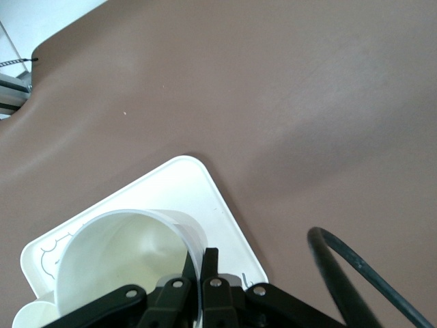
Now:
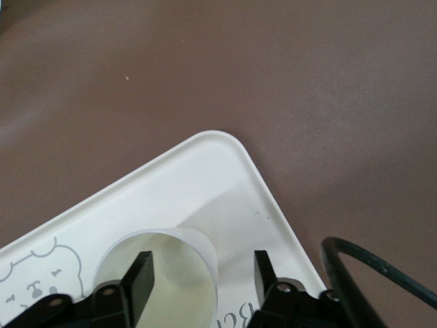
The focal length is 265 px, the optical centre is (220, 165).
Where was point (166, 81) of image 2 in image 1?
[152, 116]
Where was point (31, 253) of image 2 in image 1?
[68, 234]
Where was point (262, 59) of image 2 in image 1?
[220, 101]
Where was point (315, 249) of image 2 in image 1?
[253, 233]
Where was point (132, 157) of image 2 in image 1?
[131, 170]
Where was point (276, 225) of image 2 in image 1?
[227, 217]
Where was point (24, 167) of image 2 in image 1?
[57, 176]
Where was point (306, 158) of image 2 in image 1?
[248, 173]
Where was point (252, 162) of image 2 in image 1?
[212, 175]
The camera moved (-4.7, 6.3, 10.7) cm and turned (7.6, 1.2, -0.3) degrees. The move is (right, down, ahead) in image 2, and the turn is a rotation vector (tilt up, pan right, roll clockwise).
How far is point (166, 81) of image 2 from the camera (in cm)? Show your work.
Same point in image 1: (152, 116)
Lens distortion: small
Corrected for the turn = (152, 116) rotated by (-7.6, -1.2, 0.3) degrees = (147, 151)
Disparity in y = 151 - 81 = 70 px
Pixels from centre = 151 - 165 = -14 px
Depth = (focal length * move down - pixels from centre * move ahead) / disparity = (265 * 6.3 - (-14) * 10.7) / 70 = (1669.5 - (-149.8)) / 70 = 1819.3 / 70 = 26.0 cm
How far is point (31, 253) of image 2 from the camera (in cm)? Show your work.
Same point in image 1: (68, 234)
Lens distortion: small
Corrected for the turn = (68, 234) rotated by (-7.6, -1.2, 0.3) degrees = (53, 273)
Disparity in x = 53 - 31 = 22 px
Pixels from centre = 53 - 220 = -167 px
Depth = (focal length * move right - pixels from centre * move ahead) / disparity = (265 * (-4.7) - (-167) * 10.7) / 22 = (-1245.5 - (-1786.9)) / 22 = 541.4 / 22 = 24.6 cm
